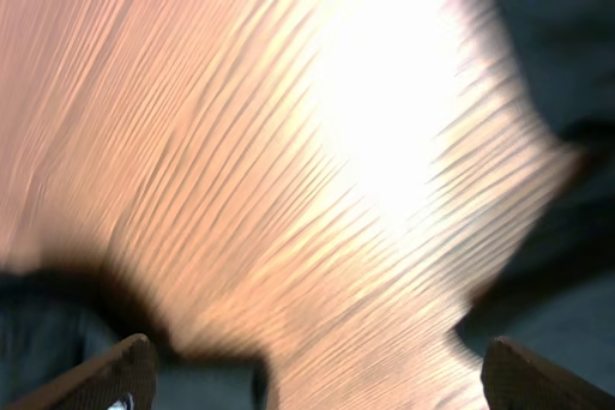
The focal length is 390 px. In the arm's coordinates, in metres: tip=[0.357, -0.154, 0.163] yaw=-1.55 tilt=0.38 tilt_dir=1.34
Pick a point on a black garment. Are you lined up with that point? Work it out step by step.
Black garment: at (595, 299)
Spot straight below the gripper: (417, 188)
Gap right in the picture ≈ 0.097 m
Gap up in the picture ≈ -0.042 m
Picture right, in the arm's axes = (cos(yaw), sin(yaw)) = (cos(-1.55), sin(-1.55)) = (0.021, -1.000)
Picture up, in the arm's axes = (-sin(yaw), cos(yaw)) = (1.000, 0.021)
Move = gap right * picture right + gap up * picture up = 0.097 * (0.021, -1.000) + (-0.042) * (1.000, 0.021) = (-0.040, -0.098) m
Target = tip + move = (0.357, -0.154) + (-0.040, -0.098) = (0.317, -0.252) m
Length of the move = sqrt((-0.040)^2 + (-0.098)^2) = 0.106 m
Lined up (within 0.02 m)? 0.106 >= 0.02, so no
